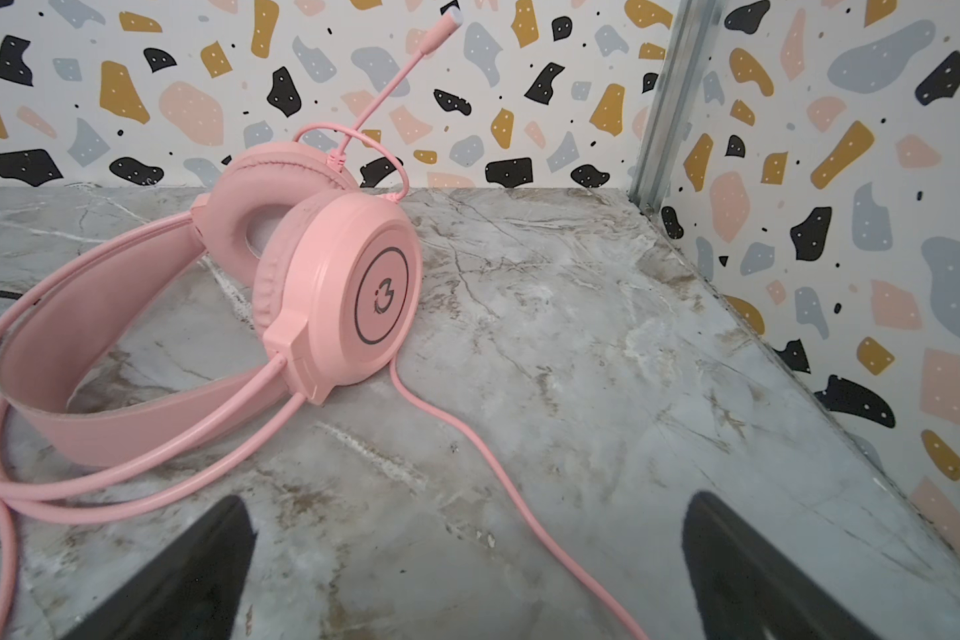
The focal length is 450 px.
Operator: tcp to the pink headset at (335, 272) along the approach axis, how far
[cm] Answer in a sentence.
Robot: Only counting the approach direction, the pink headset at (335, 272) is forward of the fingertip plane by 12 cm.
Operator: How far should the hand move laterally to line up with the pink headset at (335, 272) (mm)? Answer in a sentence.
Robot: The lateral offset of the pink headset at (335, 272) from the gripper fingertips is 60 mm to the left.
